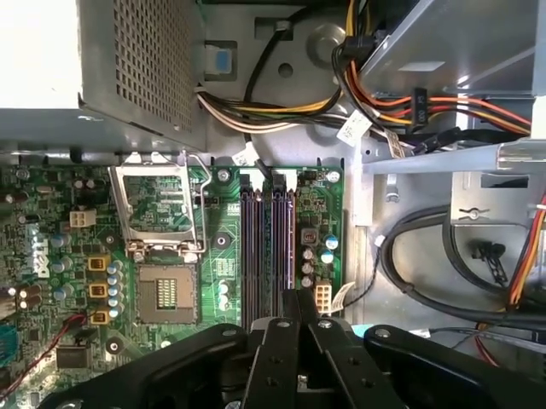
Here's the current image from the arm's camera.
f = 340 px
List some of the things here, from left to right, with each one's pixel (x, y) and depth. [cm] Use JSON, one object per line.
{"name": "red wire", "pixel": [55, 340], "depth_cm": 23.1}
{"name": "green computer motherboard", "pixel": [66, 262], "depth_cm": 22.3}
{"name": "metal CPU socket bracket", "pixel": [137, 244], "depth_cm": 22.1}
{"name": "black cable", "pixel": [301, 14], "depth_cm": 22.0}
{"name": "black cable", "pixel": [339, 72], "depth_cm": 16.9}
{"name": "black cable", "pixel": [413, 221], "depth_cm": 23.0}
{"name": "black cable", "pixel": [449, 243], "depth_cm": 21.5}
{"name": "metal drive bracket", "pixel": [473, 204], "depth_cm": 18.2}
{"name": "red wire", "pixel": [484, 353], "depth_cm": 23.8}
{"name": "black cable", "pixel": [486, 333], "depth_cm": 21.2}

